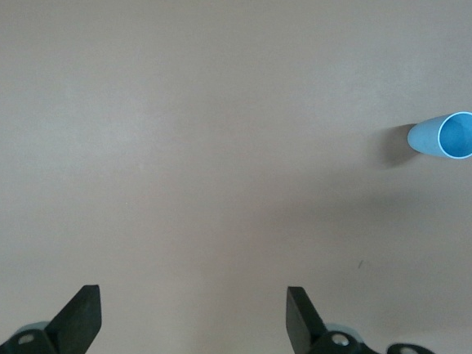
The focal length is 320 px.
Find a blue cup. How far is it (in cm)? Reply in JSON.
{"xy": [436, 139], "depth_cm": 53.1}
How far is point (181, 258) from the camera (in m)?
0.658
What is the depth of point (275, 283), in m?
0.667
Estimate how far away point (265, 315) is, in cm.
67.7
